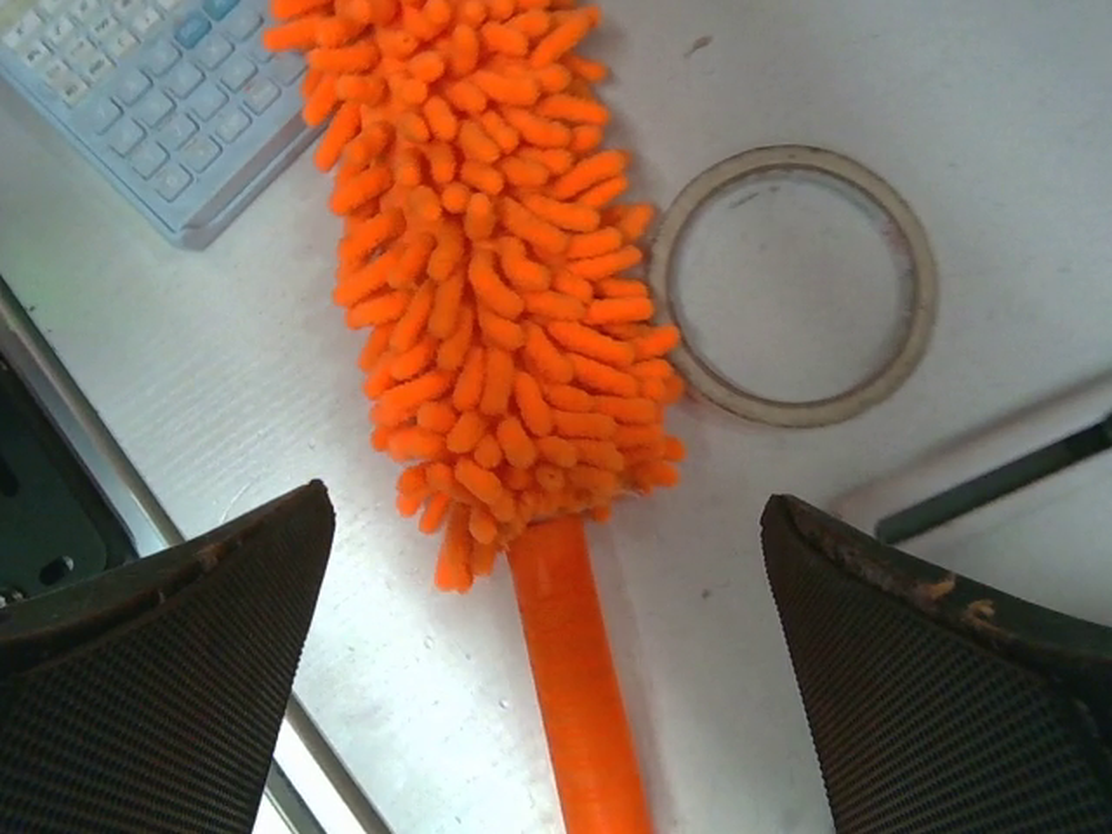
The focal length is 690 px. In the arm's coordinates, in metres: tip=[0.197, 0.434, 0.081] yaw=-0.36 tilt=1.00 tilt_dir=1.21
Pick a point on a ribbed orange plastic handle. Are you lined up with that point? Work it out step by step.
Ribbed orange plastic handle: pixel (588, 734)
Going straight down, the gripper lands at: (548, 505)
Error right in the picture ≈ 0.012 m
Error up in the picture ≈ -0.064 m
Picture right, in the arm's axes = (cos(yaw), sin(yaw)) = (cos(-0.36), sin(-0.36)) = (0.936, -0.352)
Picture up, in the arm's axes = (-sin(yaw), cos(yaw)) = (0.352, 0.936)
Move = error right × picture right + error up × picture up = 0.012 × (0.936, -0.352) + (-0.064) × (0.352, 0.936) = (-0.011, -0.064) m
New position = tip + move = (0.197, 0.434) + (-0.011, -0.064) = (0.186, 0.370) m
Distance to move = √((-0.011)² + (-0.064)²) = 0.065 m
Lined up (within 0.02 m)? 0.065 ≥ 0.02, so no
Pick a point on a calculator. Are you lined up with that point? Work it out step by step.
Calculator: pixel (164, 91)
Going straight down, the gripper lands at: (548, 505)
Error right in the picture ≈ -0.123 m
Error up in the picture ≈ 0.128 m
Picture right, in the arm's axes = (cos(yaw), sin(yaw)) = (cos(-0.36), sin(-0.36)) = (0.936, -0.352)
Picture up, in the arm's axes = (-sin(yaw), cos(yaw)) = (0.352, 0.936)
Move = error right × picture right + error up × picture up = -0.123 × (0.936, -0.352) + 0.128 × (0.352, 0.936) = (-0.070, 0.163) m
New position = tip + move = (0.197, 0.434) + (-0.070, 0.163) = (0.127, 0.597) m
Distance to move = √((-0.070)² + 0.163²) = 0.177 m
Lined up (within 0.02 m)? 0.177 ≥ 0.02, so no
